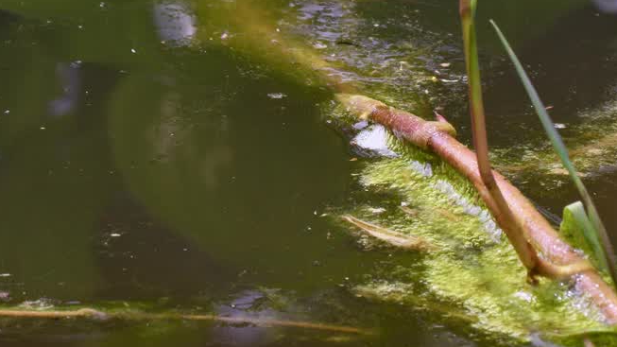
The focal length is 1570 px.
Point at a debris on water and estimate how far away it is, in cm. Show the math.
Position in the image: (385, 234)
Edge pixels: (341, 217), (425, 249)
Apparent size = √((425 - 341)² + (249 - 217)²) = 90 px
Actual size ≈ 5.7 cm
Distance = focal length × actual size / apparent size = 1570 × 5.7 / 90 = 99.4 cm
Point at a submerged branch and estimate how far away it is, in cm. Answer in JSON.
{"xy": [40, 314], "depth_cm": 90.6}
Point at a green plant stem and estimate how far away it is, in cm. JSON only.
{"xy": [474, 72], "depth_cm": 85.1}
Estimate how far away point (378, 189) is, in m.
1.035
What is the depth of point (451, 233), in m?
0.985
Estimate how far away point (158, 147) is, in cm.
108.7
